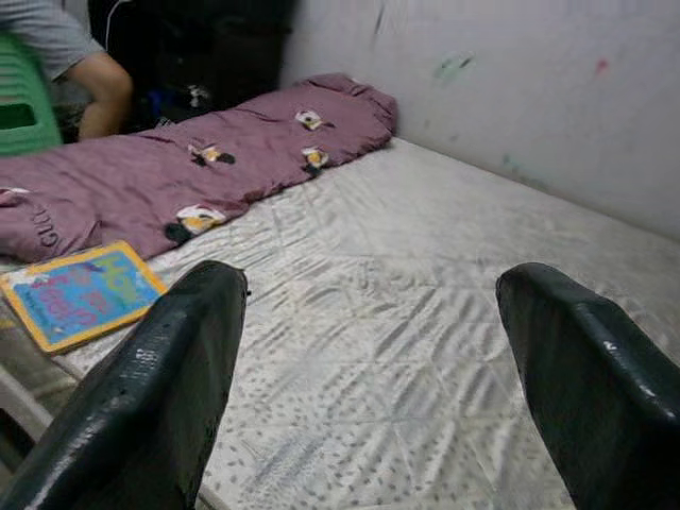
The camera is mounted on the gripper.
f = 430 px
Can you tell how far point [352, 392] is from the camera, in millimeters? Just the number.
581
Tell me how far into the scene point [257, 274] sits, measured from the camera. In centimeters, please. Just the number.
76.0
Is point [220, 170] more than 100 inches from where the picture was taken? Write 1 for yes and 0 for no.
0
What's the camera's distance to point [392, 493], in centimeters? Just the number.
47.7
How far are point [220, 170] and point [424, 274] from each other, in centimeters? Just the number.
54.9
